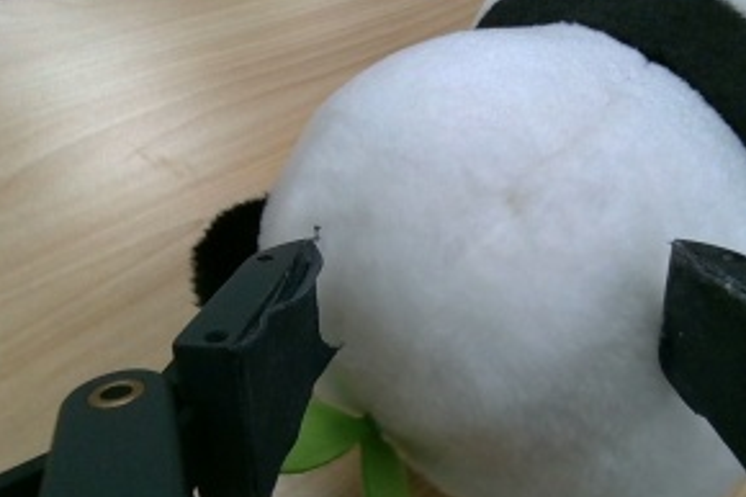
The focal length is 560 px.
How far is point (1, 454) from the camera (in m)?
0.155
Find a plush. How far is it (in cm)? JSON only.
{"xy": [664, 101], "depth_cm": 13.1}
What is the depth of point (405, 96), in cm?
13.1
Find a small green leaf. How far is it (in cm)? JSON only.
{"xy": [384, 467], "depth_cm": 13.6}
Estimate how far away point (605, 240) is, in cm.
11.2
